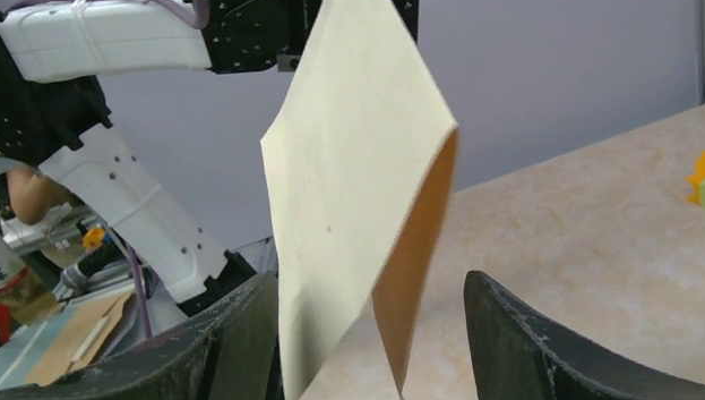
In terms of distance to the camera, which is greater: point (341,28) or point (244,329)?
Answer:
Point (341,28).
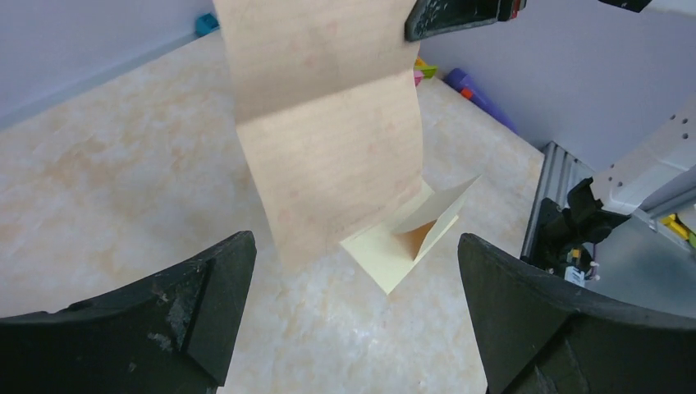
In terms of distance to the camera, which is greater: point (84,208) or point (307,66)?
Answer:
Point (84,208).
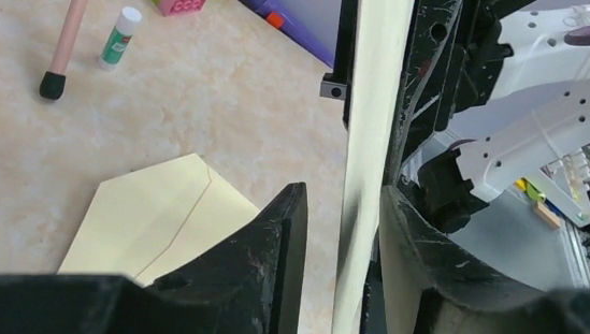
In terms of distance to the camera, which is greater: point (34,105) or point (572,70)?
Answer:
Point (34,105).
